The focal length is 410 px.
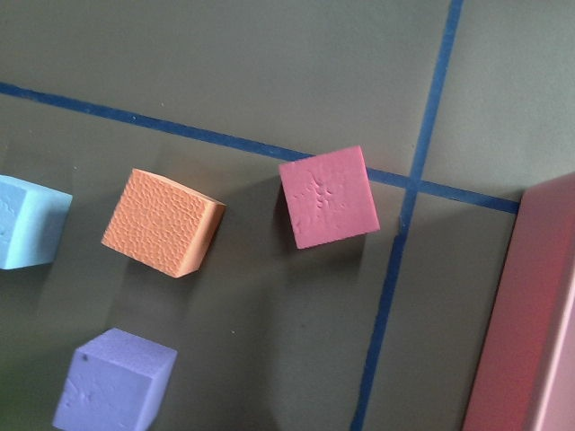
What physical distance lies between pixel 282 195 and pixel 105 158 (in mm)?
156

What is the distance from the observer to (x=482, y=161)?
342 millimetres

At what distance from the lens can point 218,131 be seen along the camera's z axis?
353 mm

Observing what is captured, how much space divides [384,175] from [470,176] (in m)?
0.070

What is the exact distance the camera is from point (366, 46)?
347 mm

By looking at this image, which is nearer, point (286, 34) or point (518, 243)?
point (518, 243)

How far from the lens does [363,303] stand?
0.346 m

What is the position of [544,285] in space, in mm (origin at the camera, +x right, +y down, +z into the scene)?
(167, 46, 268)

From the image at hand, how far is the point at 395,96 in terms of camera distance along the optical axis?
0.346 m

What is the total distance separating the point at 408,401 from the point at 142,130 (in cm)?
32.0

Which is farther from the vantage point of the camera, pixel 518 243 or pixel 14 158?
pixel 14 158

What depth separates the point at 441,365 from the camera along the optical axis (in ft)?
1.121

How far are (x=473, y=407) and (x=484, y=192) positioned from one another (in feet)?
0.567

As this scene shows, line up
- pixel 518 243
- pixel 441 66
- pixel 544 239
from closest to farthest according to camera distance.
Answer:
pixel 544 239 < pixel 518 243 < pixel 441 66

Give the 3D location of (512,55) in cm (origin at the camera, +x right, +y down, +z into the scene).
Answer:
(18.5, -13.1, 34.1)

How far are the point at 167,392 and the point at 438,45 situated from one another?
37.1 cm

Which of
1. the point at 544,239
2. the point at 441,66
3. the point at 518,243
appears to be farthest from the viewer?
the point at 441,66

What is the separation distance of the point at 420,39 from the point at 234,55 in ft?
0.513

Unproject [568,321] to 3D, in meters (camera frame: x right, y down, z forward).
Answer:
(0.163, 0.062, 0.240)

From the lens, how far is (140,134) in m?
0.356

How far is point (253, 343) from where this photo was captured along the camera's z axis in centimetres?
35.0

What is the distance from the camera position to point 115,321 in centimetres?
35.6

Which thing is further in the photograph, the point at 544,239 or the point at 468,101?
the point at 468,101
